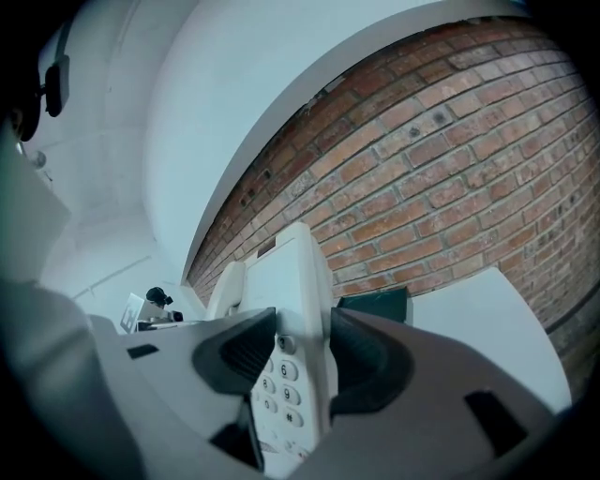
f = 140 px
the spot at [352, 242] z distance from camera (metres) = 0.44
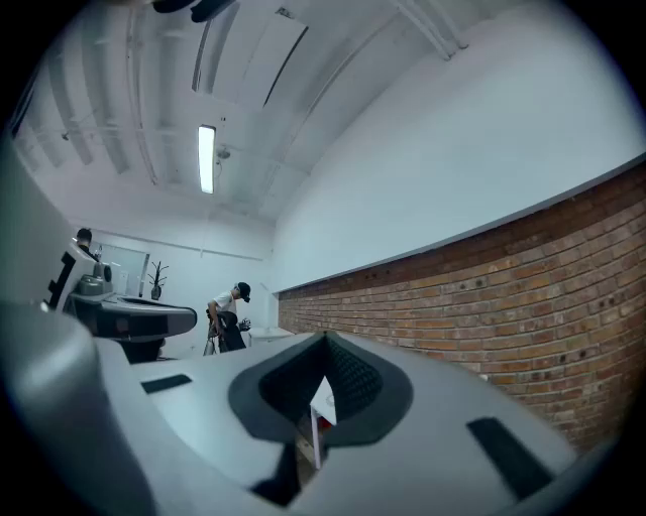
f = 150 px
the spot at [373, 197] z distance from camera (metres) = 1.05
